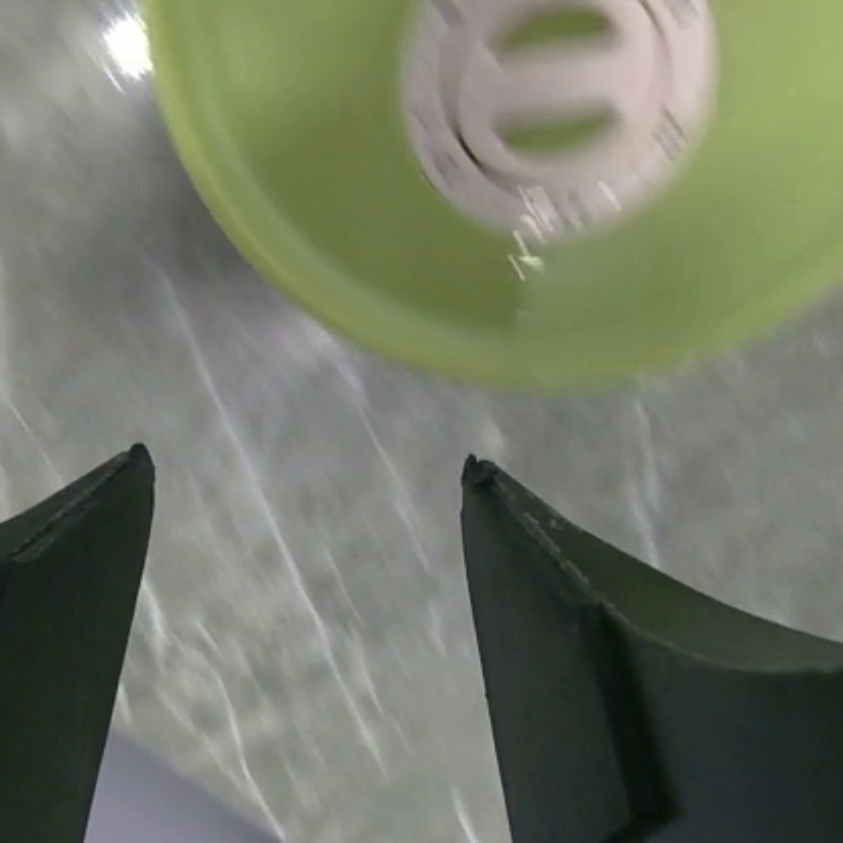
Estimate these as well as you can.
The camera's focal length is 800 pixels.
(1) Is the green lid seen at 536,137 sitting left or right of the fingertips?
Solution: right
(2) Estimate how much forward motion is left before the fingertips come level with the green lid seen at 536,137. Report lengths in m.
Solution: 0.018 m
